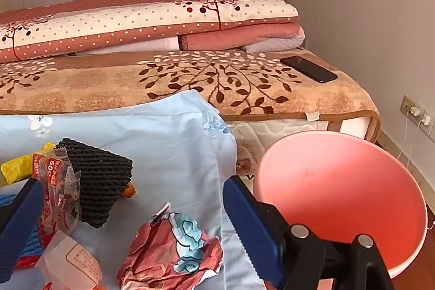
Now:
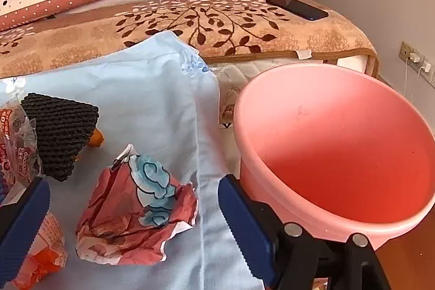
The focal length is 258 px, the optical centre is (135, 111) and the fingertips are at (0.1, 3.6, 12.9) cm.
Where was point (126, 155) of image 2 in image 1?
[165, 213]
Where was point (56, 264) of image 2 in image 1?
out of view
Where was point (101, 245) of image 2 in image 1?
[143, 288]
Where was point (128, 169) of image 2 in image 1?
[169, 225]
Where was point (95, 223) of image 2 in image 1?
[137, 270]
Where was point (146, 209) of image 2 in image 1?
[180, 259]
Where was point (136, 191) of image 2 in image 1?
[175, 244]
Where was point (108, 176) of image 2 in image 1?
[148, 229]
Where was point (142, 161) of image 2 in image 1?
[180, 219]
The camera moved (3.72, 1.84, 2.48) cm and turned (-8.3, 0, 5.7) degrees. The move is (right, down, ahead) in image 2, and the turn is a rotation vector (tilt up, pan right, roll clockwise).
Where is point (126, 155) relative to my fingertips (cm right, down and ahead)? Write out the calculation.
Match in image 1: (165, 213)
Lens distortion: small
With the camera's turn undone = (165, 213) rotated by (8.3, 0, -5.7) degrees = (171, 169)
Parallax in x = 171 - 126 = 45 px
Pixels from centre = 171 - 135 = 36 px
Depth = (focal length × move right - pixels from centre × move ahead) / parallax = (258 × 3.72 - 36 × 2.48) / 45 = (959.76 - 89.28) / 45 = 870.48 / 45 = 19.3 cm
Right of the camera = (x - centre x) × depth / focal length = (126 - 135) × 19.3 / 258 = -0.7 cm
Down from the camera = (y - centre y) × depth / focal length = (155 - 111) × 19.3 / 258 = 3.3 cm
From the fingertips = (right, down, depth) - fingertips = (-0.7, 3.3, 19.3) - (0.1, 3.6, 12.9) = (-0.8, -0.3, 6.4) cm
Between the fingers? no
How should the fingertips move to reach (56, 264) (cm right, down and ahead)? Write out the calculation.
Match in image 1: out of view, so can't triangulate
Estimated depth ≈ 13.6 cm
Right of the camera ≈ -4.9 cm
Down from the camera ≈ 9.6 cm
From the fingertips = (right, down, depth) - fingertips = (-4.9, 9.6, 13.6) - (0.1, 3.6, 12.9) = (-5.0, 6.0, 0.7) cm
Between the fingers? no
